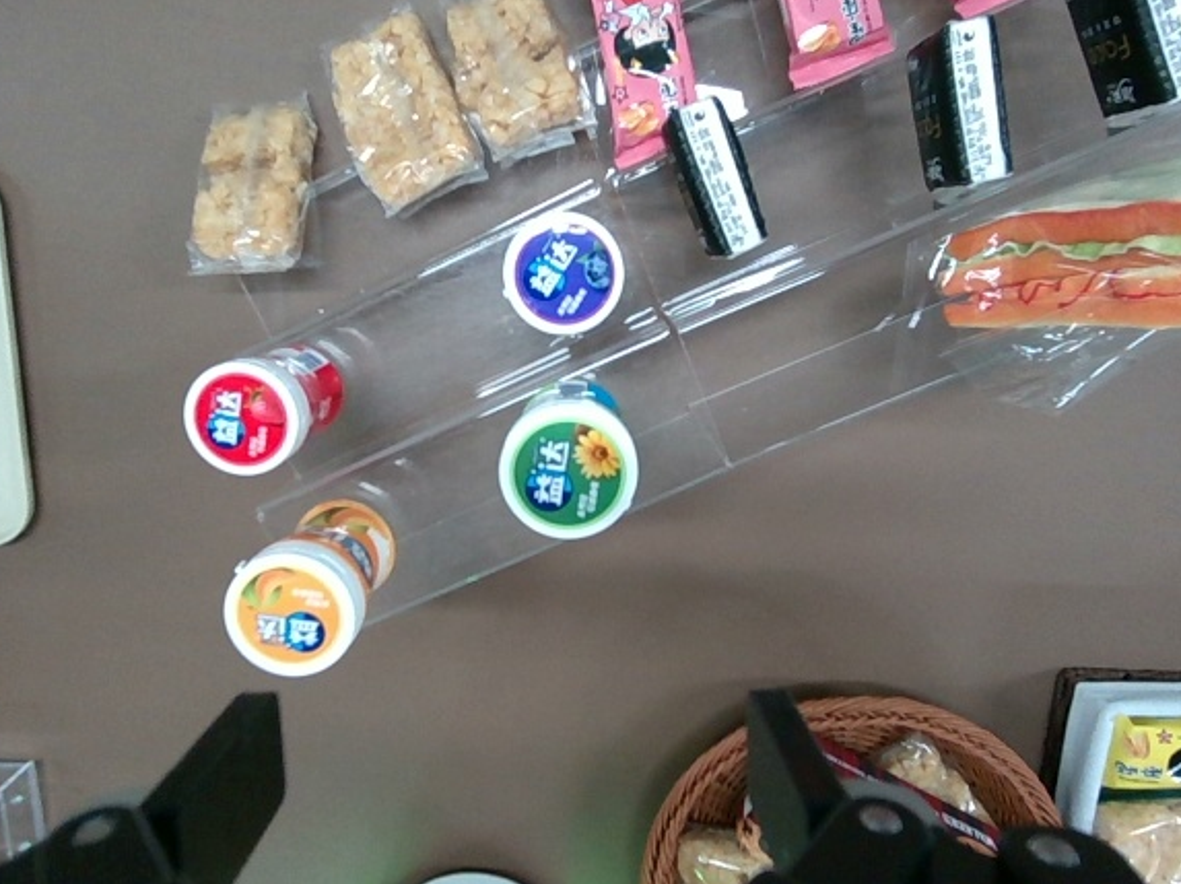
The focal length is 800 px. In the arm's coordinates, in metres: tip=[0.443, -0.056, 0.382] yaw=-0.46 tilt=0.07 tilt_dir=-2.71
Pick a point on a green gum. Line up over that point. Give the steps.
Green gum: pixel (567, 466)
Where the gripper would land: (565, 488)
Gap right in the picture ≈ 0.001 m
Gap up in the picture ≈ 0.008 m
Picture right, in the arm's axes = (cos(yaw), sin(yaw)) = (cos(-0.46), sin(-0.46)) = (0.896, -0.444)
Picture up, in the arm's axes = (-sin(yaw), cos(yaw)) = (0.444, 0.896)
Move = gap right * picture right + gap up * picture up = 0.001 * (0.896, -0.444) + 0.008 * (0.444, 0.896) = (0.004, 0.007) m
Target = tip + move = (0.443, -0.056) + (0.004, 0.007) = (0.447, -0.049) m
Distance to move = sqrt(0.004^2 + 0.007^2) = 0.008 m
Lined up to begin with (within 0.02 m)? 0.008 < 0.02, so yes
